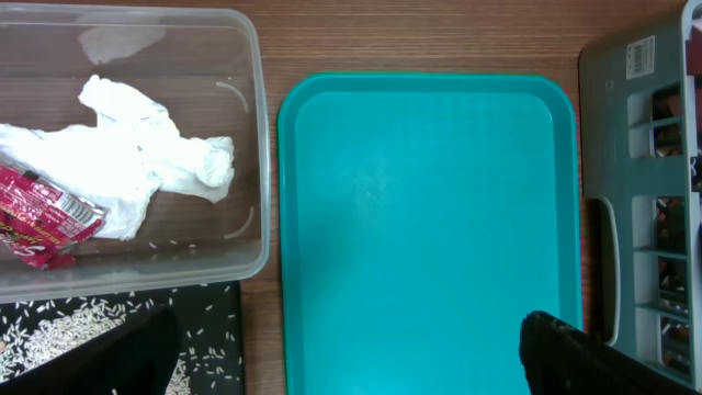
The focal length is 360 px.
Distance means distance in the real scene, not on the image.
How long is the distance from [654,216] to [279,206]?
1.134 feet

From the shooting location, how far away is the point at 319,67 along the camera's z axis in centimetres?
34.8

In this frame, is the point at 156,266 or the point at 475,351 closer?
the point at 156,266

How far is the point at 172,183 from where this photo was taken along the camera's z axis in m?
0.31

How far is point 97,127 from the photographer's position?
0.30 m

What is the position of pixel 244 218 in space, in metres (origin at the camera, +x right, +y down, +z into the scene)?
(-0.102, 0.018, 0.336)

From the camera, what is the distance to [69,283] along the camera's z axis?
9.30 inches

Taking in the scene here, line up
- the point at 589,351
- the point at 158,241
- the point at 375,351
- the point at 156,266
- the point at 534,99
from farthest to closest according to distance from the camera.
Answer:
the point at 534,99 > the point at 375,351 > the point at 158,241 > the point at 156,266 > the point at 589,351

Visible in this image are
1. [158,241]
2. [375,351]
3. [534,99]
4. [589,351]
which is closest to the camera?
[589,351]

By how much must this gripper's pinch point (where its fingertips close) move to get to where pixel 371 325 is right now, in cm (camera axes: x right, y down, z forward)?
(2.0, 9.0, 25.5)

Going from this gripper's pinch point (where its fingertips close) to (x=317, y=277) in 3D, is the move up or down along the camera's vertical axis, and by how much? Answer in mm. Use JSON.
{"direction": "down", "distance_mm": 41}

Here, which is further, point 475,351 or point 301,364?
point 475,351

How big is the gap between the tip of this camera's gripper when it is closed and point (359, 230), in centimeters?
25.4

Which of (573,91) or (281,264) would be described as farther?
(573,91)

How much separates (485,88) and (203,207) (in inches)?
11.90

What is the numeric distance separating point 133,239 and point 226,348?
0.13 meters

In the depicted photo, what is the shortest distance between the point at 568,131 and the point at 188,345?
431 millimetres

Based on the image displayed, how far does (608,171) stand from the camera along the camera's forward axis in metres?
0.36

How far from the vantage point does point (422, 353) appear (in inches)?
14.08

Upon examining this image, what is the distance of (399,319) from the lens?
1.162 feet

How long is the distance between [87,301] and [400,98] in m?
0.34

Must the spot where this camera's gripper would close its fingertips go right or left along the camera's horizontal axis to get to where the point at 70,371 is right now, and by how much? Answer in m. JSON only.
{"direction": "left", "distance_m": 0.047}

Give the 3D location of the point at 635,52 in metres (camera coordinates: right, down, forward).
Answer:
(0.263, -0.136, 0.326)

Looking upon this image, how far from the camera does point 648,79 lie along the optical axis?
0.32 m

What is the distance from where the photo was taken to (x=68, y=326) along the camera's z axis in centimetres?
30.9

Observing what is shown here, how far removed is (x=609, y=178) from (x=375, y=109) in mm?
247

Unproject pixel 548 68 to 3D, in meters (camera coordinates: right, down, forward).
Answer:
(0.214, -0.142, 0.384)
